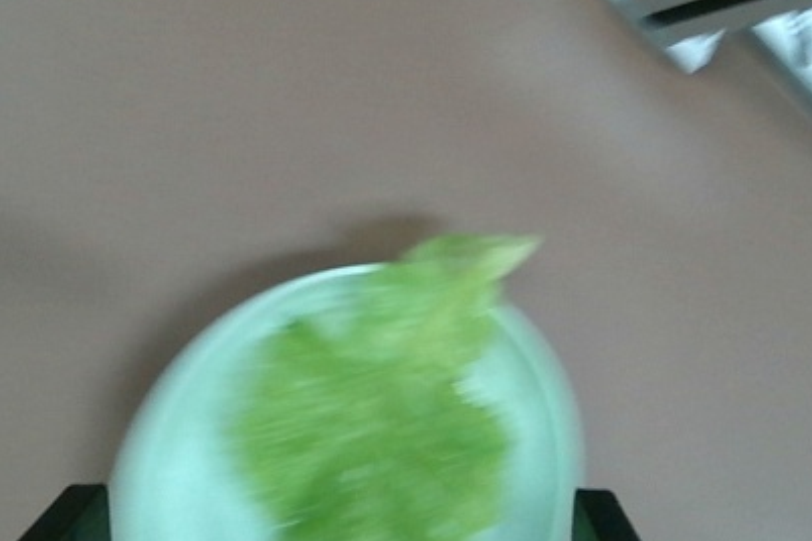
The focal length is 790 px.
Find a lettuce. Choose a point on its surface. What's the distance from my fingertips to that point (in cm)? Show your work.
Where the fingertips would meet: pixel (341, 532), depth ≈ 16.4 cm
Lettuce: pixel (372, 461), depth ≈ 32.6 cm
Ahead = object depth − fingertip depth = 32.6 − 16.4 = 16.2 cm
Right of the fingertips ≈ 0.3 cm
Down from the fingertips ≈ 3.1 cm
Distance = √(ahead² + right² + down²) = √(16.2² + 0.3² + 3.1²) = 16.5 cm
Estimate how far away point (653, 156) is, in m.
0.396
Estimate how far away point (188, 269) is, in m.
0.313
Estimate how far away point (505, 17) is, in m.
0.362
